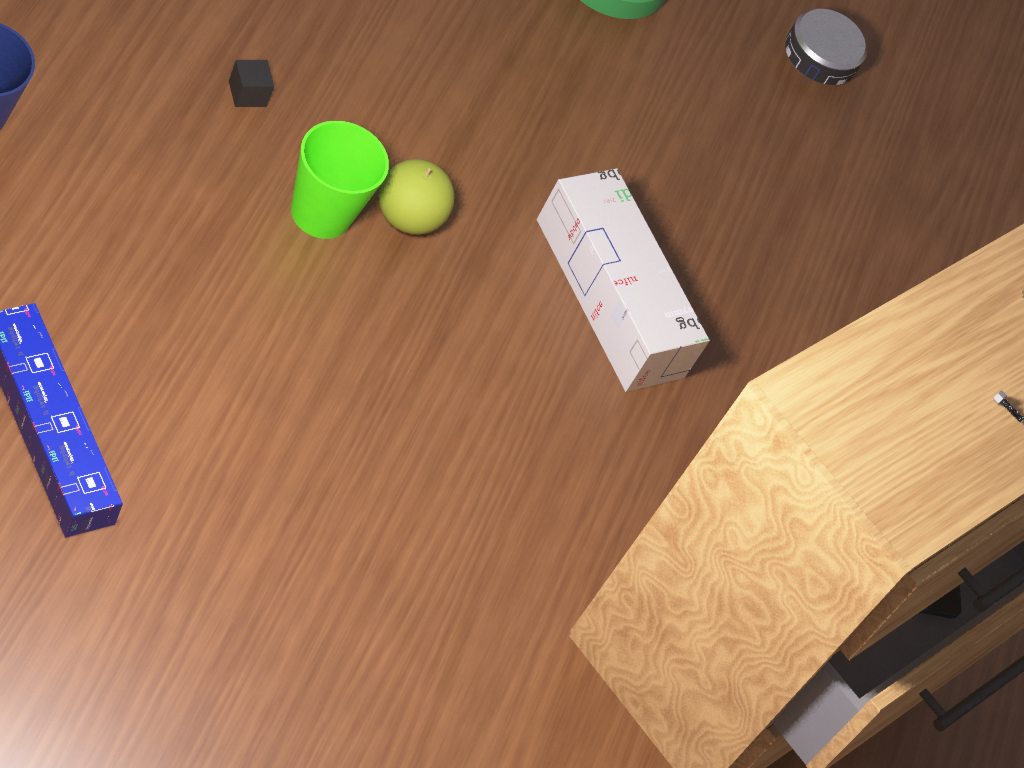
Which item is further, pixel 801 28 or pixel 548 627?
pixel 801 28

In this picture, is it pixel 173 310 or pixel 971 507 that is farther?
pixel 173 310

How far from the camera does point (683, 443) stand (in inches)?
94.34

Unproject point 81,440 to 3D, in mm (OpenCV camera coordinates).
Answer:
(-367, 48, 2147)

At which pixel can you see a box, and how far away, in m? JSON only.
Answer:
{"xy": [622, 279], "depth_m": 2.393}

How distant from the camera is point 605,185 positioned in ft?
8.040

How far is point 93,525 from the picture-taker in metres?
2.138

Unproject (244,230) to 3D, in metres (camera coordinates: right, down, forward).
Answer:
(-0.252, -0.144, 2.370)

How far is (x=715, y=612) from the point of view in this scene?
2.060 meters

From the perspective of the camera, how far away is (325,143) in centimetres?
237.3

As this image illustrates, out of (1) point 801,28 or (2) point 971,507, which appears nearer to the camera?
(2) point 971,507

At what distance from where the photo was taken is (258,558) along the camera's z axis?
85.93 inches

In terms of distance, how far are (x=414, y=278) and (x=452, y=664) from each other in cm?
40.8

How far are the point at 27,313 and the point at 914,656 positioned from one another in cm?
82.4

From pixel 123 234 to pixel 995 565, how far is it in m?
0.848

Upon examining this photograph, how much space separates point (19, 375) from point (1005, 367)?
830 millimetres

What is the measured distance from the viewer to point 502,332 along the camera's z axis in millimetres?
2400

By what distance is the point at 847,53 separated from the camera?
106.59 inches

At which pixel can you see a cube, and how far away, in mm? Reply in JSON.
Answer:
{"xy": [251, 83], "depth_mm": 2427}
